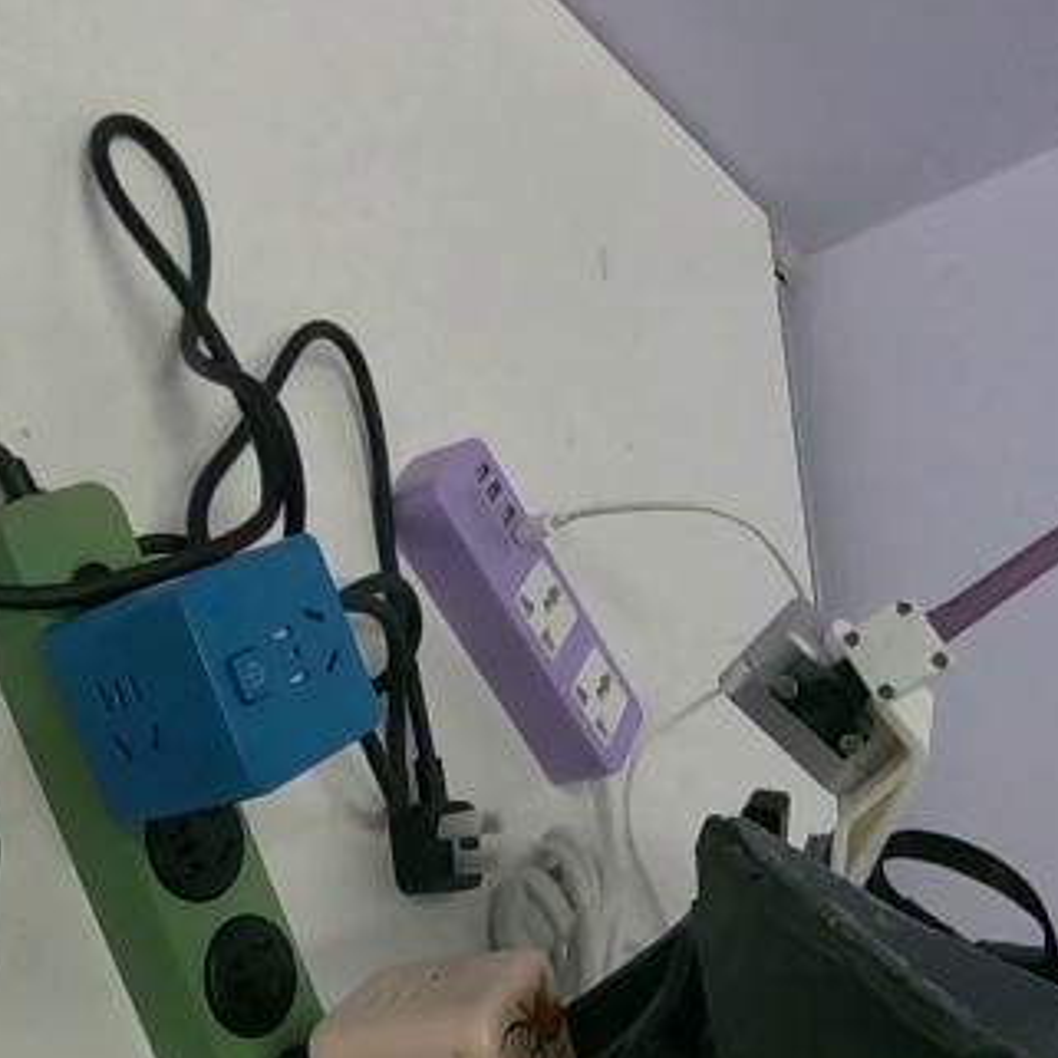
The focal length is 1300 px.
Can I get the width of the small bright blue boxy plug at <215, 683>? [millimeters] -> 56 millimeters
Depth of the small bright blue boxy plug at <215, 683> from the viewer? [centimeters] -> 32.3 centimeters
